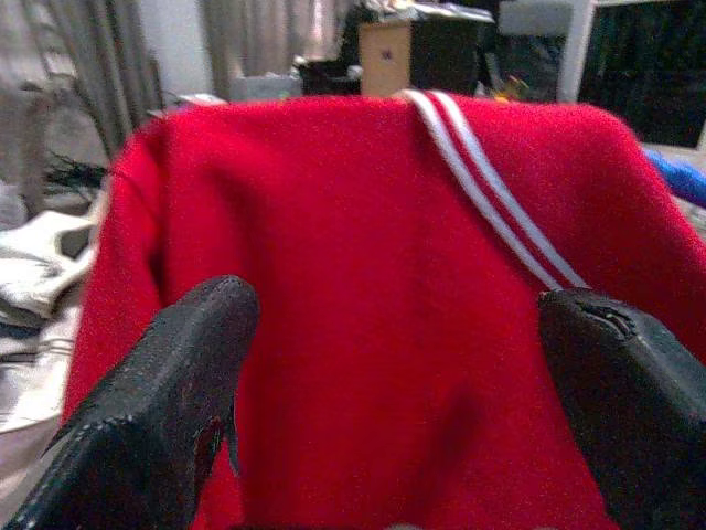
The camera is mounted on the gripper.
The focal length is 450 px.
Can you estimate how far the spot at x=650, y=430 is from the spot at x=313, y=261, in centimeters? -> It comes to 9.2 centimetres.
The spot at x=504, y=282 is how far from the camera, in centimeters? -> The camera is 13.1 centimetres from the spot at x=504, y=282.
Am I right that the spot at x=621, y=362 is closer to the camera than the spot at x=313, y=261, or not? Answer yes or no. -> Yes.
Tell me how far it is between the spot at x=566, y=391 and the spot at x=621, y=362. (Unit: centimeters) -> Somewhere around 1.8 centimetres.
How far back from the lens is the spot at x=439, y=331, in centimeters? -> Estimated at 13.6 centimetres.
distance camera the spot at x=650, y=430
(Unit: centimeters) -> The spot at x=650, y=430 sits about 6.5 centimetres away.
